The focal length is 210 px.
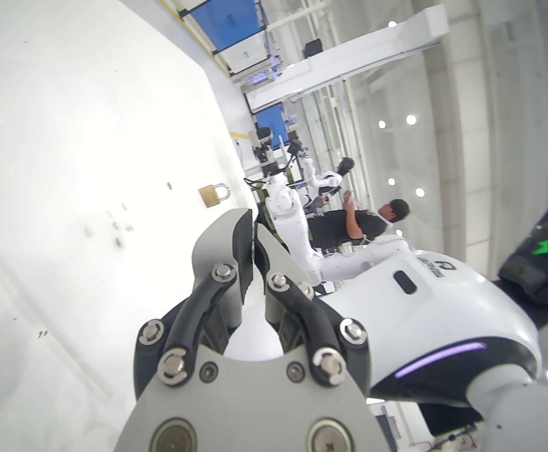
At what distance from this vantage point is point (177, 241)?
0.319 m

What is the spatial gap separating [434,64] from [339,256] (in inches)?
190.17

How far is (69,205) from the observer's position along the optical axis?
0.586 feet

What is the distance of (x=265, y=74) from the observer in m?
4.577

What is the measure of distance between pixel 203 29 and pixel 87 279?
420.2cm

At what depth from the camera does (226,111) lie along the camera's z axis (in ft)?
11.695

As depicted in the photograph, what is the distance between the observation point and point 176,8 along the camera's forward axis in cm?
240.5

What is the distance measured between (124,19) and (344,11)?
242.30 inches

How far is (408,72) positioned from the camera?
3.754 m

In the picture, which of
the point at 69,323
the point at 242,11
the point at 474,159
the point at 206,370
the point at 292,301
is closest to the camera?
the point at 206,370

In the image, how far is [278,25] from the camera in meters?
4.252

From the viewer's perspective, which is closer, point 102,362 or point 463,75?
point 102,362

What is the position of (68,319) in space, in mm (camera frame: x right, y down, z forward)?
(-153, 73, 154)

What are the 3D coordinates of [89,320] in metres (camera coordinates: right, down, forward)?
(-0.147, 0.079, 0.168)

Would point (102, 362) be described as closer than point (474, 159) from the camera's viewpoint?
Yes

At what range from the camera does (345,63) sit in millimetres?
4062

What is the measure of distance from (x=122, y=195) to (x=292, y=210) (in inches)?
20.28

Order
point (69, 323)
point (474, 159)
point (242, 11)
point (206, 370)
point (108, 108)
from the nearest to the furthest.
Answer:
point (206, 370)
point (69, 323)
point (108, 108)
point (242, 11)
point (474, 159)

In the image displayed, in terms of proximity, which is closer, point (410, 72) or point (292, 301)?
point (292, 301)

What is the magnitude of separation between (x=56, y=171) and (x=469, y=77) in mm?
4988

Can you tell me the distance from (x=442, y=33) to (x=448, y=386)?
510.1cm

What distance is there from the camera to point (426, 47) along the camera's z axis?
3.299m

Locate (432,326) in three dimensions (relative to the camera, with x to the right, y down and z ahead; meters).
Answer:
(0.280, 0.158, 0.314)
